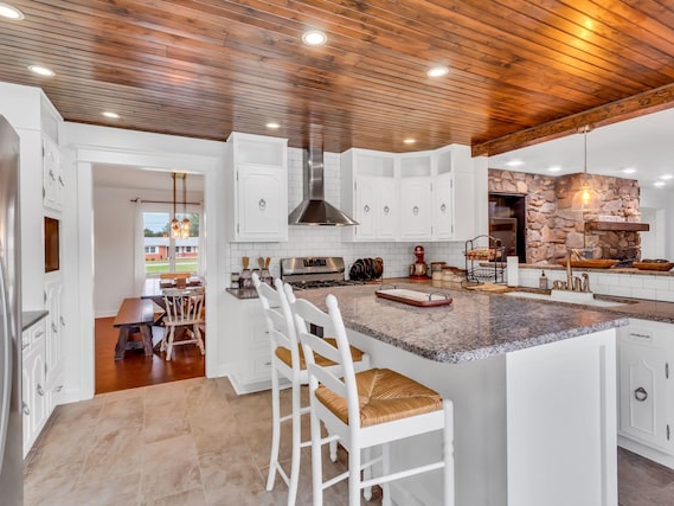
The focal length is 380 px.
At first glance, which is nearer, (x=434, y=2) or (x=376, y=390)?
(x=376, y=390)

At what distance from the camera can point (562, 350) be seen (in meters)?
1.37

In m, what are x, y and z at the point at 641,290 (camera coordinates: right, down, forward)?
(2.23, 0.28, 2.70)

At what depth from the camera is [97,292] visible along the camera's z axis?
23.4 feet

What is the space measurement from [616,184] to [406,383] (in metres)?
6.61

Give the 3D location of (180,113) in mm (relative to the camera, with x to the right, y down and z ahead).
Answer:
(-1286, -1152, 3131)

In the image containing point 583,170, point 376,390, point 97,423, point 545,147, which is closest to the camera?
point 376,390

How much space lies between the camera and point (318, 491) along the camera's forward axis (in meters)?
1.41

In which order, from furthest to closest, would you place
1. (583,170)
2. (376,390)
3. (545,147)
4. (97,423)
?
(583,170), (545,147), (97,423), (376,390)

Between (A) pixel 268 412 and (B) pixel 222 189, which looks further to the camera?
(B) pixel 222 189

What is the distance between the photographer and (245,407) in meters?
3.16

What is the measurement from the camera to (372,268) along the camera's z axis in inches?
179

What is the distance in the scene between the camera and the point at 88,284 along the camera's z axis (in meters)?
3.42

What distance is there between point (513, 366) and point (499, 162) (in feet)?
14.1

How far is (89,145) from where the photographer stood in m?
3.39

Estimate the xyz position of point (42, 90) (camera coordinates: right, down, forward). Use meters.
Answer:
(-2.06, -1.14, 2.68)

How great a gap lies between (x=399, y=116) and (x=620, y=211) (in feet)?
16.6

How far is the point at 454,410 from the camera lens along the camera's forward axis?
5.08 ft

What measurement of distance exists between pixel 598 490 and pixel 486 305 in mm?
839

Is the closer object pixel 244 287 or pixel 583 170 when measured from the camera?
pixel 244 287

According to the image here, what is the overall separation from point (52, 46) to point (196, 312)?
11.0ft

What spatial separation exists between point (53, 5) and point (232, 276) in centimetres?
260

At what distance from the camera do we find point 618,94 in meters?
2.73
